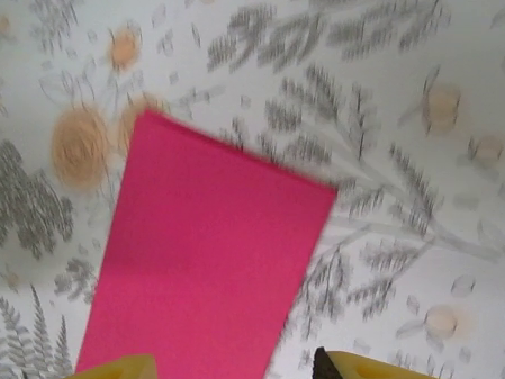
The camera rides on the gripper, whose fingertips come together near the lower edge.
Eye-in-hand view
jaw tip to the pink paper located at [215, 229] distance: 9.0 centimeters
